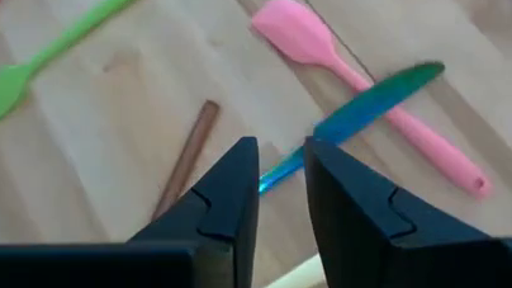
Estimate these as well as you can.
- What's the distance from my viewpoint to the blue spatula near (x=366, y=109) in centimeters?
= 29.0
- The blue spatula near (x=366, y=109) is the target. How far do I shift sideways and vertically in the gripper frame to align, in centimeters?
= right: 7.1, down: 6.1
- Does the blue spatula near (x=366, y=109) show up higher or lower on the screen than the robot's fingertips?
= higher
